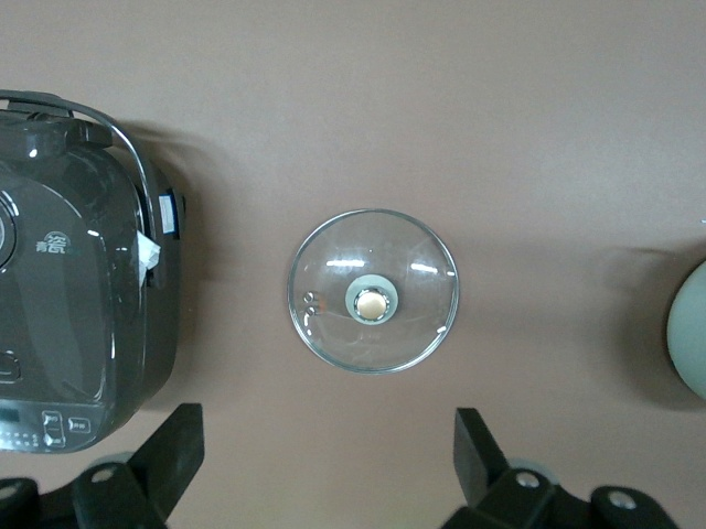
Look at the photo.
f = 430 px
Less than 40 inches between the lens and the point at (441, 382)? (yes/no) -> yes
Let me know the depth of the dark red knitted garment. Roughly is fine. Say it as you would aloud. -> no dark red knitted garment visible
For this image, determine the depth of the point at (239, 442). Roughly is fine. Say it as you would aloud. -> twenty-six inches
